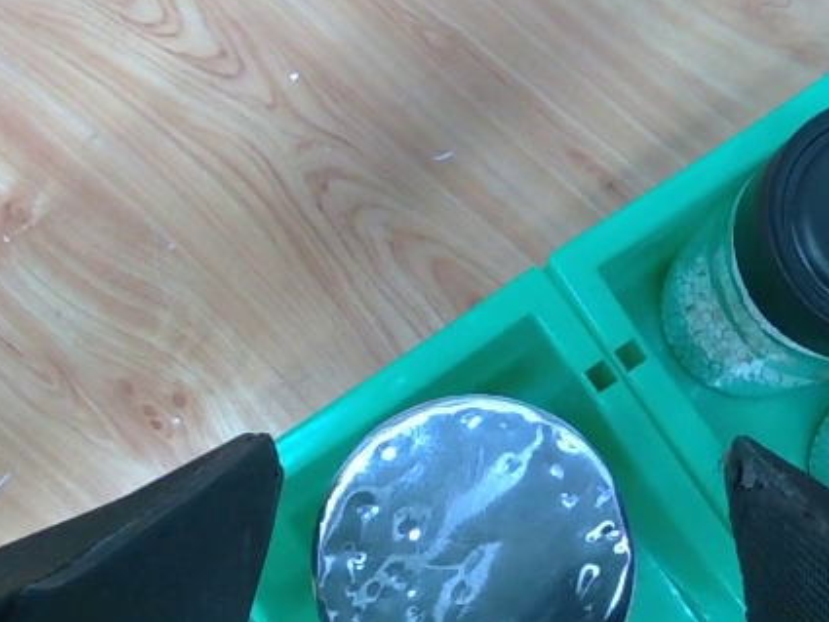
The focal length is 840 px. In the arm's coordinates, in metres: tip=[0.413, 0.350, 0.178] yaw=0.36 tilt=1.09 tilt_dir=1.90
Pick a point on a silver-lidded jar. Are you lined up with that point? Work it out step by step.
Silver-lidded jar: pixel (474, 544)
Going straight down, the gripper lands at: (493, 455)
Offset right in the picture ≈ -0.002 m
Offset up in the picture ≈ -0.015 m
Picture right, in the arm's axes = (cos(yaw), sin(yaw)) = (cos(0.36), sin(0.36)) = (0.936, 0.352)
Picture up, in the arm's axes = (-sin(yaw), cos(yaw)) = (-0.352, 0.936)
Move = offset right × picture right + offset up × picture up = -0.002 × (0.936, 0.352) + (-0.015) × (-0.352, 0.936) = (0.003, -0.015) m
New position = tip + move = (0.413, 0.350) + (0.003, -0.015) = (0.416, 0.335) m
Length of the move = √(0.003² + (-0.015)²) = 0.015 m
Lined up (within 0.02 m)? 0.015 < 0.02, so yes
